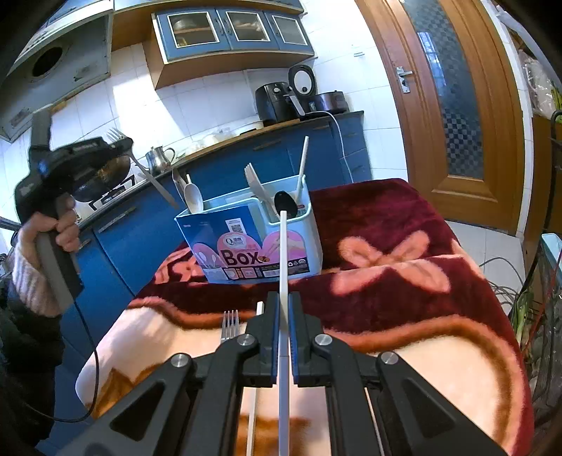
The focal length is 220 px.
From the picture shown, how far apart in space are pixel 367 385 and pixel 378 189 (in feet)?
1.490

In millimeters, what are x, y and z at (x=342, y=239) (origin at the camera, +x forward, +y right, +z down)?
(325, 95, -6)

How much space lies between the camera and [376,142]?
130.1cm

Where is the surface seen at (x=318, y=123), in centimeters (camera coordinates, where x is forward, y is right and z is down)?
(101.3, 19.8, -64.4)

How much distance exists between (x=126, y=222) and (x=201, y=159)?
1.118 feet

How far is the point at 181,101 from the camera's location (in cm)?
96.9

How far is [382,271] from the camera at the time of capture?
233mm

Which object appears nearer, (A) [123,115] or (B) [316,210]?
(B) [316,210]

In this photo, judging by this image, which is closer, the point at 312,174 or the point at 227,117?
the point at 312,174

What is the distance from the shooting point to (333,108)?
1163 mm

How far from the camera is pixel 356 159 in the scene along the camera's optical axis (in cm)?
129.8

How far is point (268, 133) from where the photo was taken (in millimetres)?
841

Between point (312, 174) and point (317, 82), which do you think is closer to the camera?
point (312, 174)

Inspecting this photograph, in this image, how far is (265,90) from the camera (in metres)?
1.014

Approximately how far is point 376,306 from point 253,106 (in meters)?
1.506

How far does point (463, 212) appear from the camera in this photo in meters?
1.024

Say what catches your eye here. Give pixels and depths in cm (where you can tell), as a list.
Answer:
- red flowered blanket (403, 263): 23.3 cm
- fork (154, 179)
- dark spoon bowl (282, 203): 28.3 cm
- box (253, 241): 25.8 cm

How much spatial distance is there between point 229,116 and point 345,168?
812 mm
